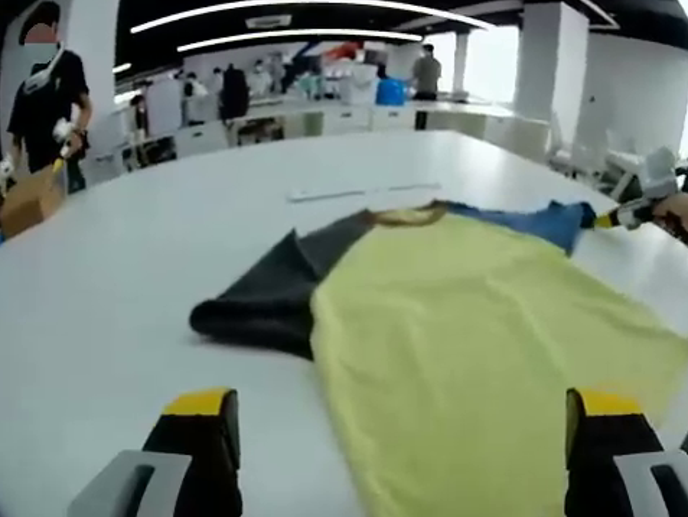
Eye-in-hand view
How far is pixel x=256, y=272 from me, looking through this camera? Answer in cm. A rough figure will do.
Somewhere near 31 centimetres.
Would you say pixel x=277, y=90 lies more than 1000 centimetres from where the camera is?
No
Pixel x=152, y=250 is how far from the camera? Answer in cm. A rough figure will do.
About 40 centimetres from the camera.
Tell me the distance from the camera to pixel x=472, y=299. Answer in cm. A rough figure will do.
It's about 27 centimetres away.
Give me the range from the camera to pixel x=466, y=114. Answer in cm. A rough figure will do.
262 centimetres, roughly.
Work out how far pixel x=466, y=114 is from pixel x=309, y=195. Answer in cm. A rough figure will do.
That's roughly 276 centimetres.
